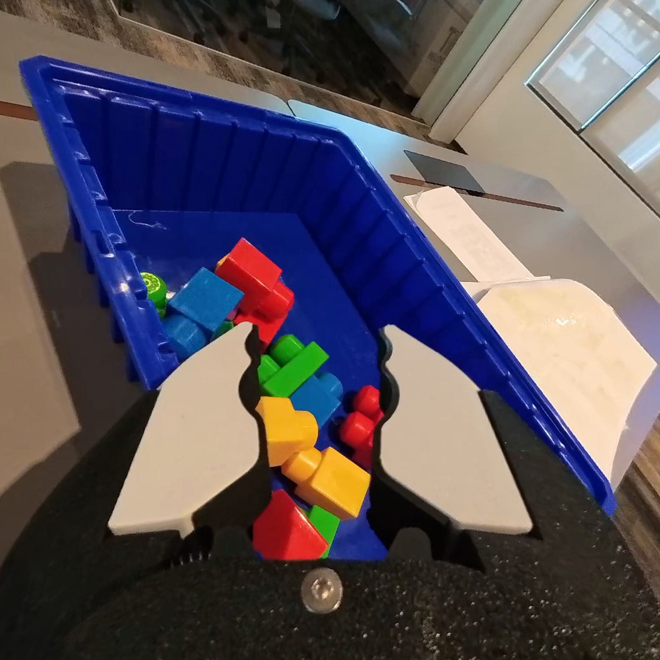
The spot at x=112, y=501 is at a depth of 2.4 in.
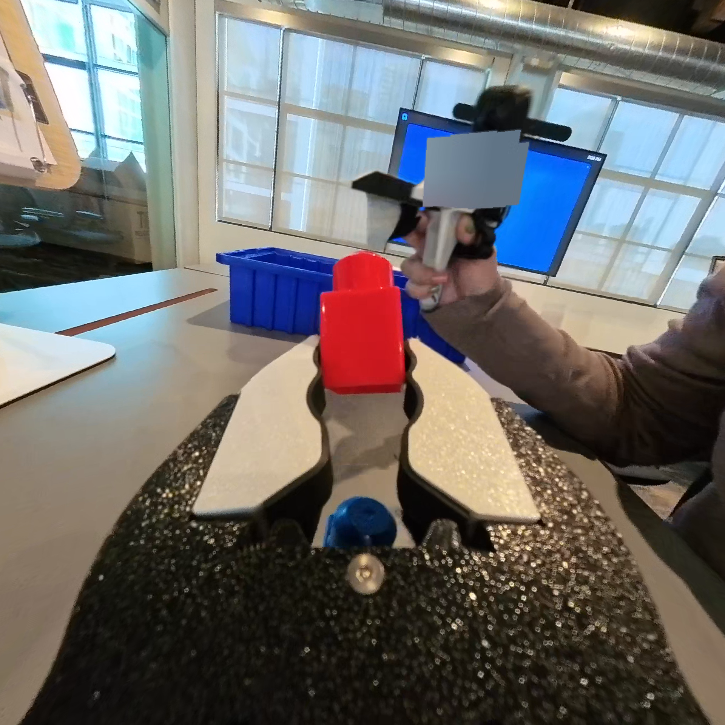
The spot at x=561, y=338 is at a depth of 13.7 in.
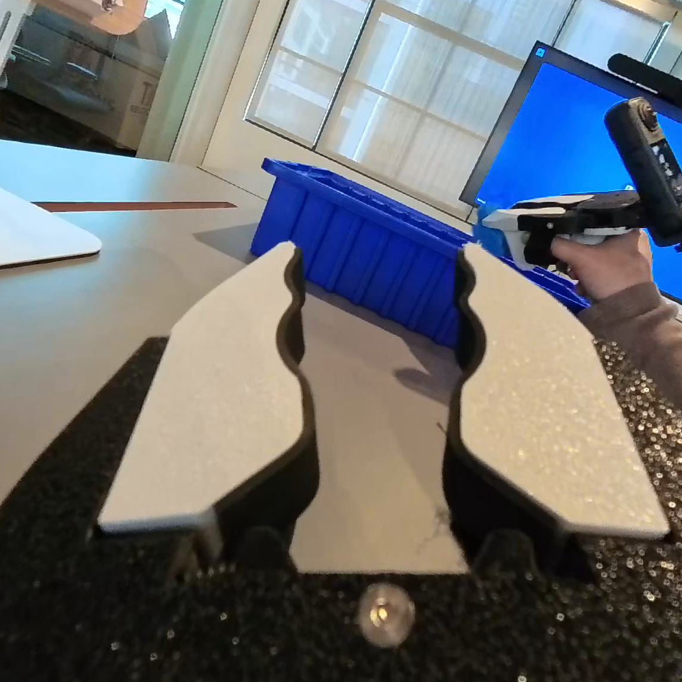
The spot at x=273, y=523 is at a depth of 3.0 in.
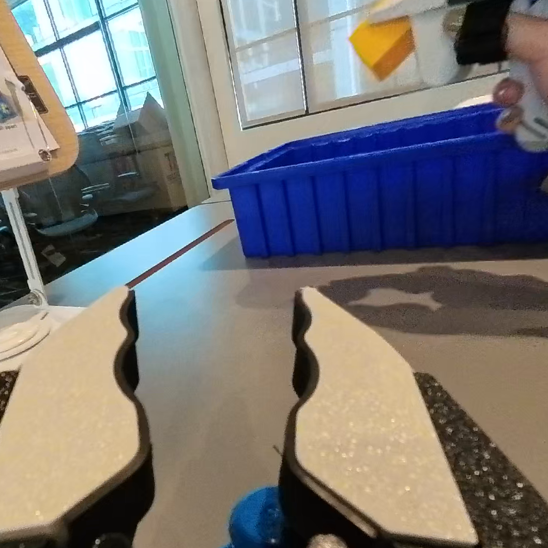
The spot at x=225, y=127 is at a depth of 178.8 in.
